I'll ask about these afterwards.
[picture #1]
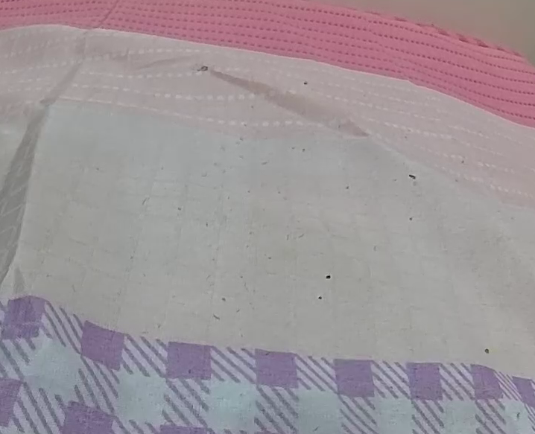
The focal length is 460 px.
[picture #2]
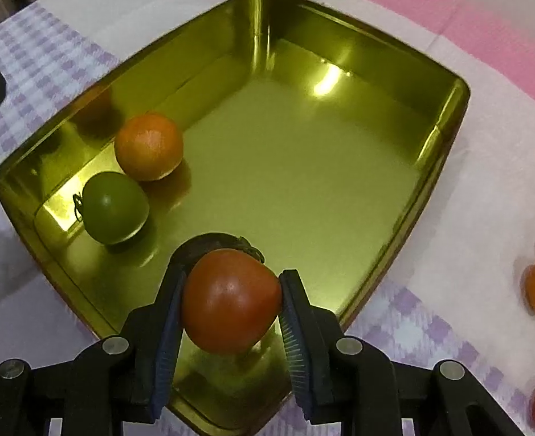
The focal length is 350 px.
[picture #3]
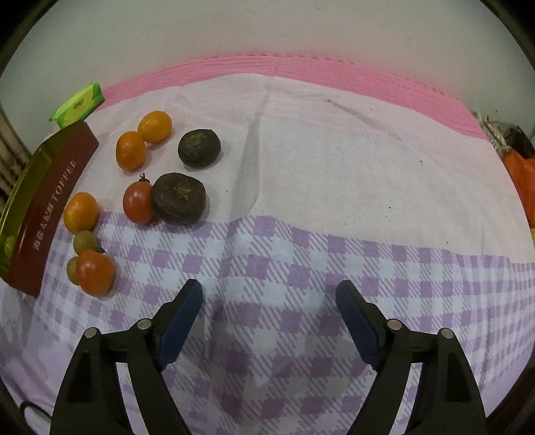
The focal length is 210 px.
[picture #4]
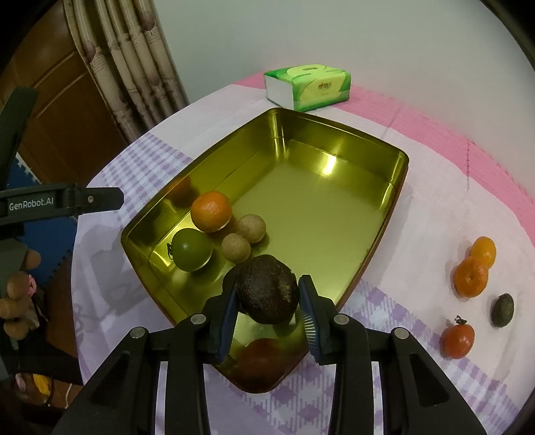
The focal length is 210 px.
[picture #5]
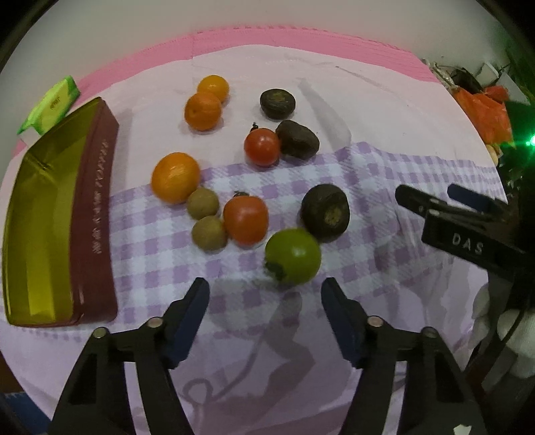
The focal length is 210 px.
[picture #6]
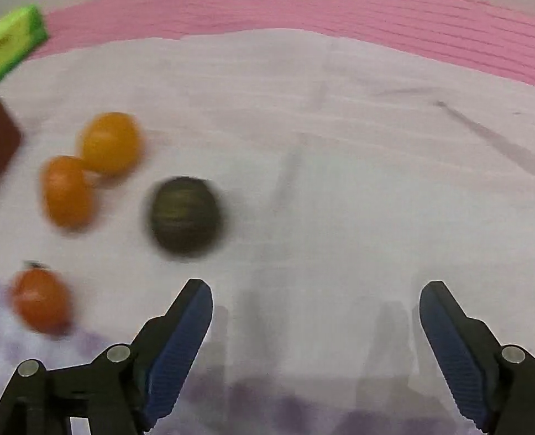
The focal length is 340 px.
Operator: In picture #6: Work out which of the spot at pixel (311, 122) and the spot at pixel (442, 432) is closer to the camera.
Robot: spot at pixel (442, 432)
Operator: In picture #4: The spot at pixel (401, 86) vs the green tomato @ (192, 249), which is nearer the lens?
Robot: green tomato @ (192, 249)
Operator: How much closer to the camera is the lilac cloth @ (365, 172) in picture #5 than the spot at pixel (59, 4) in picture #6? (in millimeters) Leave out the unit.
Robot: 245
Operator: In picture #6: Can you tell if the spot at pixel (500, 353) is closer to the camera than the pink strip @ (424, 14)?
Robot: yes
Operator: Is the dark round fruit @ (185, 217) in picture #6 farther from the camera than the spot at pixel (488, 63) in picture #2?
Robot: no
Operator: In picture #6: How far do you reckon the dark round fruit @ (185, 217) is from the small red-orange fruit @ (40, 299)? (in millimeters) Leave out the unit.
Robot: 80
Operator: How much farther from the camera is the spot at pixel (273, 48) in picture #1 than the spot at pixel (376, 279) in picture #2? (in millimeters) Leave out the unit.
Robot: 199
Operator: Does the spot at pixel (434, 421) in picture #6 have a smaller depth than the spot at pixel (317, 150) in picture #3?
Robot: yes
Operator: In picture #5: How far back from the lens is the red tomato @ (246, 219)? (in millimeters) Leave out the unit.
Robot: 129
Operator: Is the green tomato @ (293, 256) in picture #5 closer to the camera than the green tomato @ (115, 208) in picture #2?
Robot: yes
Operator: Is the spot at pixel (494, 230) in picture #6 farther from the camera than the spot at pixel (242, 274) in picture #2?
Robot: yes
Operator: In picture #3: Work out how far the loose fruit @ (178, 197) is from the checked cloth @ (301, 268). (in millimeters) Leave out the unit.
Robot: 89
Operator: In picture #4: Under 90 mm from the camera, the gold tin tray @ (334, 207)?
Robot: no
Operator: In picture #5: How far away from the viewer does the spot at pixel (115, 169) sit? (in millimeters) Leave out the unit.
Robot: 164
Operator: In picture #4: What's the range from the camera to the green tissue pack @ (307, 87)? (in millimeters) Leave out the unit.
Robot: 266
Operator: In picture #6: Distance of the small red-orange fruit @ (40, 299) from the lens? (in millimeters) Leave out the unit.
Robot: 127
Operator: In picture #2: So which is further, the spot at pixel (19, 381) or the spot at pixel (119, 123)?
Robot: spot at pixel (119, 123)
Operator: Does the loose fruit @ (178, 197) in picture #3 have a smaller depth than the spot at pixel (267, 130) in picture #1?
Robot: yes
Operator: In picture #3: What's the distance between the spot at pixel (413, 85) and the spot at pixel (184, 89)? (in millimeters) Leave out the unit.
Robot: 440
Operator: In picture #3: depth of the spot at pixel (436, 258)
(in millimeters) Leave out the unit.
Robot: 123
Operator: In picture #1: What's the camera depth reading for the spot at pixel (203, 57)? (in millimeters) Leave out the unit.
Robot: 265
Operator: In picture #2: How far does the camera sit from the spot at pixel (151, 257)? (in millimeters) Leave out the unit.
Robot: 175
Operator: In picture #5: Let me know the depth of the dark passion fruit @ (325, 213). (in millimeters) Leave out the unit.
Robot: 136
